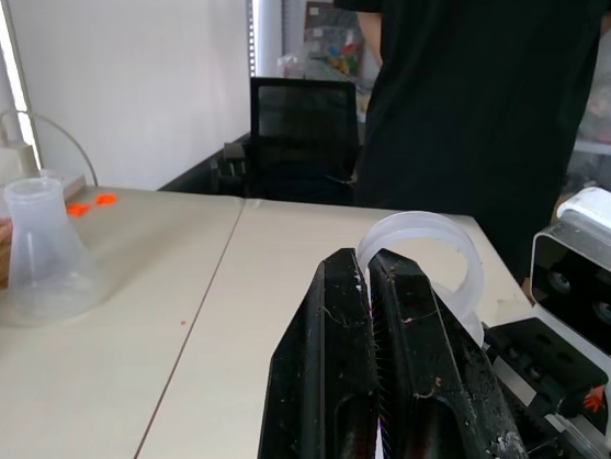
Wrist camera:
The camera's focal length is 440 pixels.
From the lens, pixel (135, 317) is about 441 millimetres away.
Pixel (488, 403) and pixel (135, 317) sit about 434 millimetres from each other.
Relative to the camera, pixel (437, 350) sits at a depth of 64 millimetres.
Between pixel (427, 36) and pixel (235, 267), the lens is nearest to pixel (235, 267).
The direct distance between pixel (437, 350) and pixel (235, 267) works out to 488 millimetres.
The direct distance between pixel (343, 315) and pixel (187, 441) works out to 305 millimetres.
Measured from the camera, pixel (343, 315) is 69 millimetres away.
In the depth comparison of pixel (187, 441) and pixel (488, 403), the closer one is pixel (488, 403).
